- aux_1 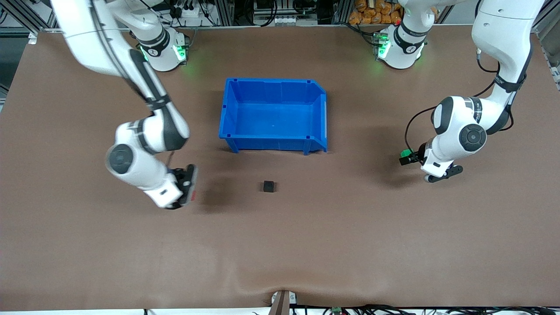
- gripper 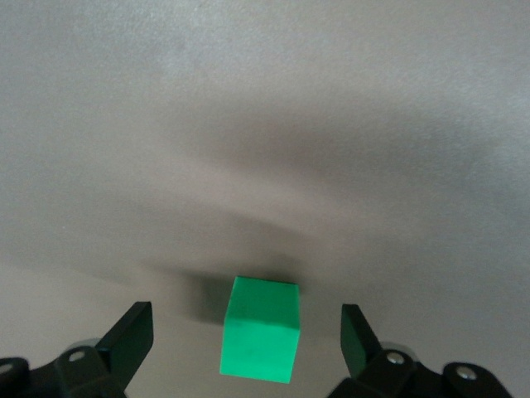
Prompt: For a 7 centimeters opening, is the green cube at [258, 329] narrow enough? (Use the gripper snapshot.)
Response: Yes

